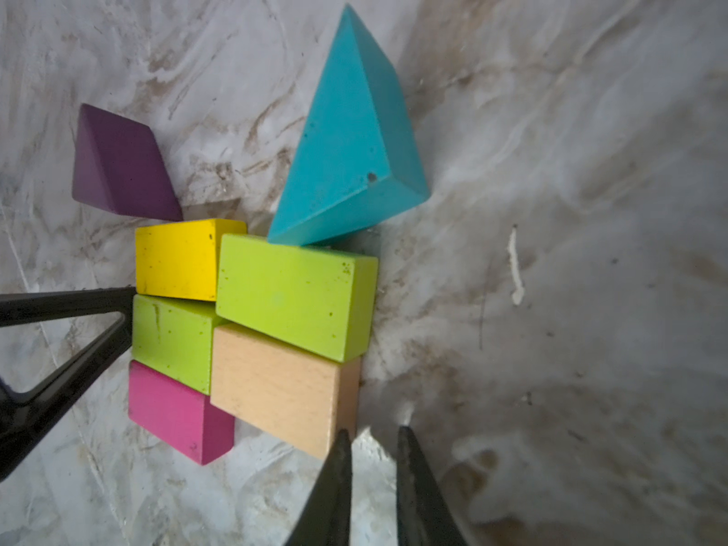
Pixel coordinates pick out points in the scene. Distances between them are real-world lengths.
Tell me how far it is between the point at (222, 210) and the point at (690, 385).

160 millimeters

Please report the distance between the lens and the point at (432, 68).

89 millimeters

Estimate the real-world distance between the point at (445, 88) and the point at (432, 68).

8 millimeters

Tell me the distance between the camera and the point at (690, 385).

63 millimeters

